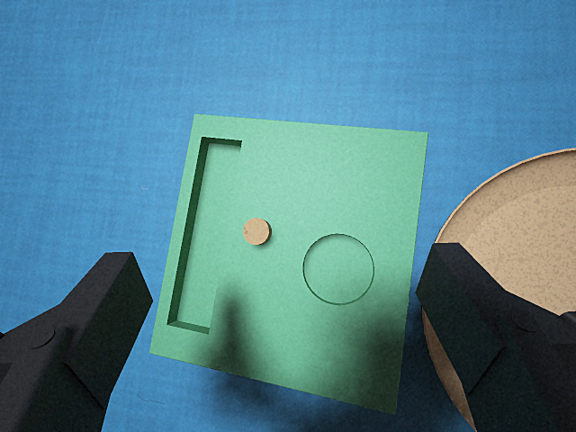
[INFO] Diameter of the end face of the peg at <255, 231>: 0.013 meters
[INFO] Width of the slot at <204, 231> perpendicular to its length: 0.024 meters
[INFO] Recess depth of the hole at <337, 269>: 0.005 meters
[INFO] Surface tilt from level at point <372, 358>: 0°
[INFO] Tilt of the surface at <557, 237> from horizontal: 0°
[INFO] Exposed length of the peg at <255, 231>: 0.006 meters
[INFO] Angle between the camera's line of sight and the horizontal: 79°
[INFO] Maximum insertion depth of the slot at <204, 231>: 0.010 meters
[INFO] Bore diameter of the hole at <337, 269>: 0.034 meters
